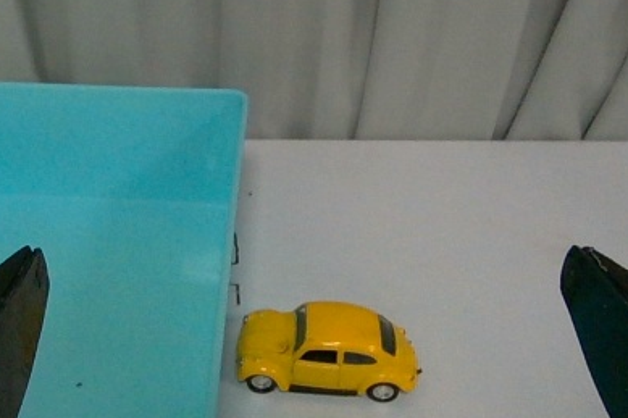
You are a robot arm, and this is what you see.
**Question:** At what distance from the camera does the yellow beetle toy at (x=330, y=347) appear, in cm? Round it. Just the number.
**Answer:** 36

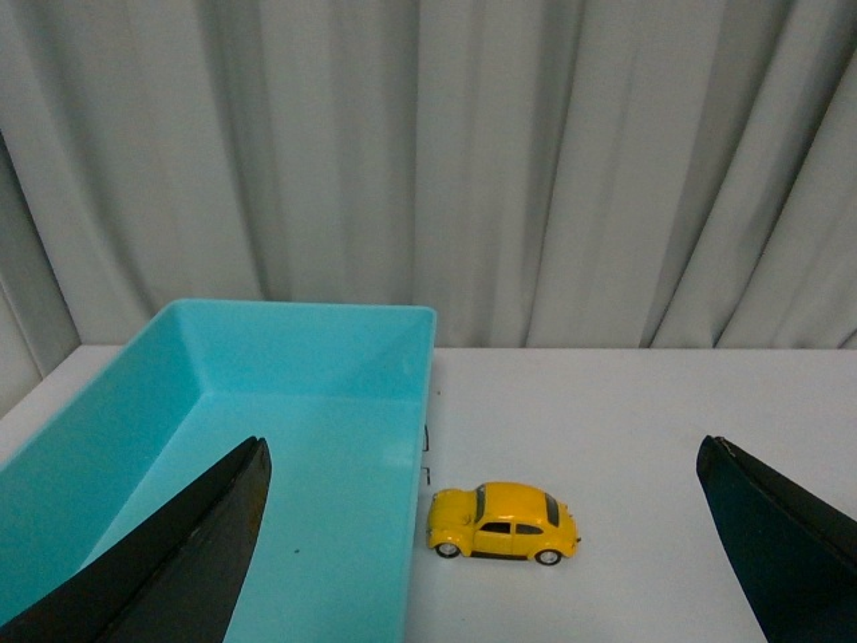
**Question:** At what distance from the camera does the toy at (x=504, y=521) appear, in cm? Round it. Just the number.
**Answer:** 36

